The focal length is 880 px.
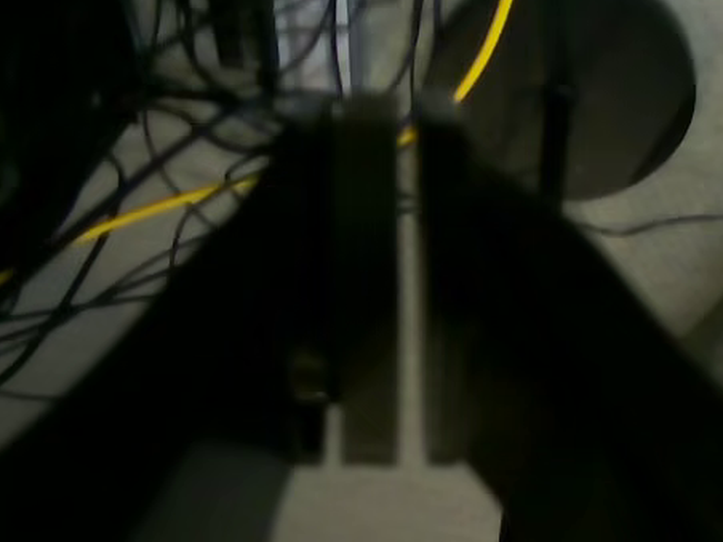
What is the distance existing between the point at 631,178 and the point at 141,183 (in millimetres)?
443

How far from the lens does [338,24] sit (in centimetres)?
68.9

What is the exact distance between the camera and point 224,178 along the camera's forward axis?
0.817 meters

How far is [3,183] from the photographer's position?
2.140ft

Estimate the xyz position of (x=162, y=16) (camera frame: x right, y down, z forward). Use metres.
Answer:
(-0.169, -0.217, 0.739)

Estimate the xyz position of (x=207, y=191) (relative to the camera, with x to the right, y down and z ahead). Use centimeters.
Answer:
(-14.1, -7.5, 80.8)

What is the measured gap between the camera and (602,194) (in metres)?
0.756

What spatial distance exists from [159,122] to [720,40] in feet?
1.589

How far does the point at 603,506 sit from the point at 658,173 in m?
0.730

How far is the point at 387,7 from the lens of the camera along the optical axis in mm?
686

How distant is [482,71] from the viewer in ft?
2.273

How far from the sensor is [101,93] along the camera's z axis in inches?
29.78

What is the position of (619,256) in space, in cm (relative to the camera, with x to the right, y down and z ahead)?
(24.6, -1.5, 82.4)

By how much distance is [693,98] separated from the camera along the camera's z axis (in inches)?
26.49

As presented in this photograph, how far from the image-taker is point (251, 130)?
0.780 metres
